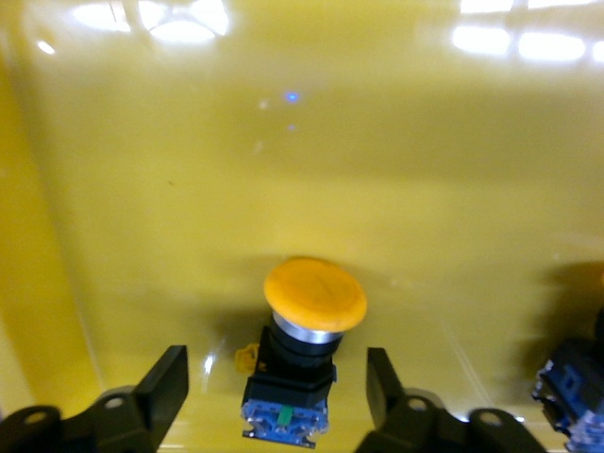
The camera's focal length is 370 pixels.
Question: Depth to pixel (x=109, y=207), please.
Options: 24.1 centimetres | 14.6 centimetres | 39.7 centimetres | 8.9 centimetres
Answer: 14.6 centimetres

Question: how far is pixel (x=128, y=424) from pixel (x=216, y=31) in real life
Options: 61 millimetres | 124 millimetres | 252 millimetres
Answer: 124 millimetres

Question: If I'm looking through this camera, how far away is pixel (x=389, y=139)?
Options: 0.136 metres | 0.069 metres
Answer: 0.136 metres

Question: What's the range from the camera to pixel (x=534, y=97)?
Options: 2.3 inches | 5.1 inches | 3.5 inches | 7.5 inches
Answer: 5.1 inches

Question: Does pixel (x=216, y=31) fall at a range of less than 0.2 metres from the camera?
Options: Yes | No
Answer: Yes

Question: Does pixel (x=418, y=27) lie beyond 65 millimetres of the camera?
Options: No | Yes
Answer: Yes

